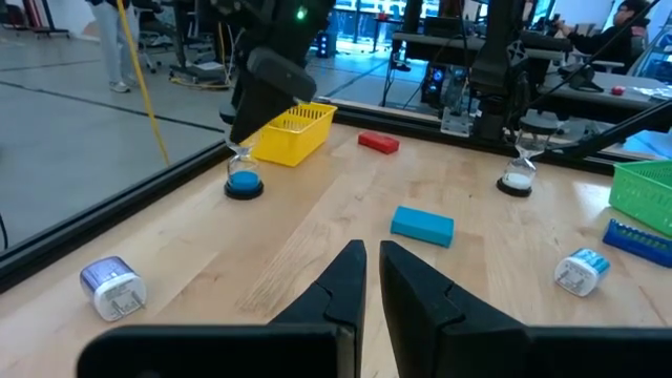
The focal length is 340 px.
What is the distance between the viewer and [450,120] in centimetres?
66.6

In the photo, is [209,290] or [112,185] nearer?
[209,290]

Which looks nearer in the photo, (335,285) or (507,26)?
(335,285)

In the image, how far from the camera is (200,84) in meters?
3.866

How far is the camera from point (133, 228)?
1.070 ft

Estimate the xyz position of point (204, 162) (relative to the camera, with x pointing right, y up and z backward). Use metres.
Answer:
(-0.174, 0.039, -0.440)

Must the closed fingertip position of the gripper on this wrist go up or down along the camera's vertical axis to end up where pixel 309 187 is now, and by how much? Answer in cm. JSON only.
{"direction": "up", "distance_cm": 2.5}

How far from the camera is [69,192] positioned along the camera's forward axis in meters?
1.809

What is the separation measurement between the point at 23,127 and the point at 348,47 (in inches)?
155.28

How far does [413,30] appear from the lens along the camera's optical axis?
3.370 feet

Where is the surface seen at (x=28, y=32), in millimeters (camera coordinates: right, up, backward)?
(-4928, 2552, -5367)

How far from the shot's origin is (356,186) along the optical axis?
1.459ft

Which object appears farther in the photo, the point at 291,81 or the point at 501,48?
the point at 501,48

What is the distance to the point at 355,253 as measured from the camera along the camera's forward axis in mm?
94

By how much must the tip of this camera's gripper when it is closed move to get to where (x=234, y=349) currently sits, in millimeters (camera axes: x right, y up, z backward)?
(-21, 3, 74)

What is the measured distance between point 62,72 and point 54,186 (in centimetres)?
301.0

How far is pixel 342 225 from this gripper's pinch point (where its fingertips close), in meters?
0.255

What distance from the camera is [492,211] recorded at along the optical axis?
0.418 m

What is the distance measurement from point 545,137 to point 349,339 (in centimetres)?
47.0

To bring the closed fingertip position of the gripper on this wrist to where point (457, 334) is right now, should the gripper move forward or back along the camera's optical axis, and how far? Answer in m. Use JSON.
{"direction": "back", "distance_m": 0.055}

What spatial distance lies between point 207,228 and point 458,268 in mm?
246

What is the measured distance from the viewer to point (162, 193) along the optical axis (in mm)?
376

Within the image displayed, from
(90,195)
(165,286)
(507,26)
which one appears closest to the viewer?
(165,286)

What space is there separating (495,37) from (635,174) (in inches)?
10.75

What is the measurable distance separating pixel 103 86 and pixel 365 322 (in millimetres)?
4382

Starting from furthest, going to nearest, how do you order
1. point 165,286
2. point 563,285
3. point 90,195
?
point 90,195 > point 563,285 > point 165,286

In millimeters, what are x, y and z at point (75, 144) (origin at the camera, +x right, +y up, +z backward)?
(-1825, 333, -2329)
